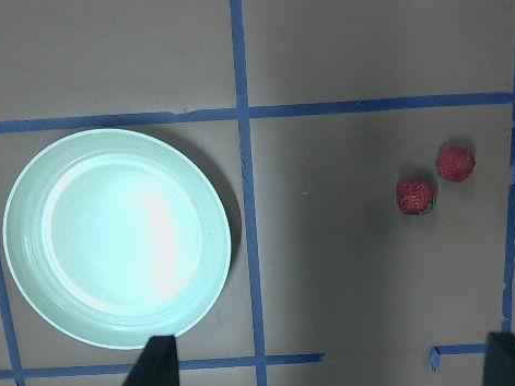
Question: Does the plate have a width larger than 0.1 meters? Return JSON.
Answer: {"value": true}

